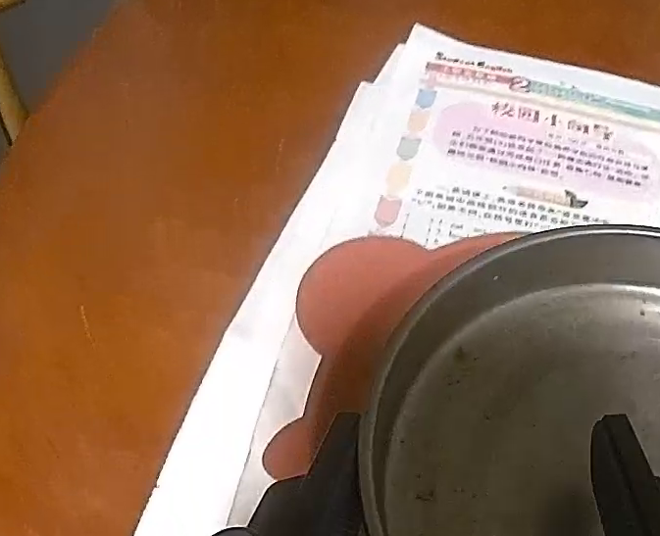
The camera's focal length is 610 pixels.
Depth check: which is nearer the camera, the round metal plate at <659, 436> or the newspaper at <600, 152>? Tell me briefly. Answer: The round metal plate is closer.
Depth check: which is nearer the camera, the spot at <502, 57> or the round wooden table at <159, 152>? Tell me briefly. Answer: The round wooden table at <159, 152> is closer.
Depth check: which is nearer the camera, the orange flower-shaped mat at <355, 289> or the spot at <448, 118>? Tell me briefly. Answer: The orange flower-shaped mat at <355, 289> is closer.
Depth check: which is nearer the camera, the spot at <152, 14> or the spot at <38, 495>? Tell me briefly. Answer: The spot at <38, 495> is closer.
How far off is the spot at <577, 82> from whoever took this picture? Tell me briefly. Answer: The camera is 0.296 m from the spot at <577, 82>.
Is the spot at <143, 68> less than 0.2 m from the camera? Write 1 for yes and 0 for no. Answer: 0
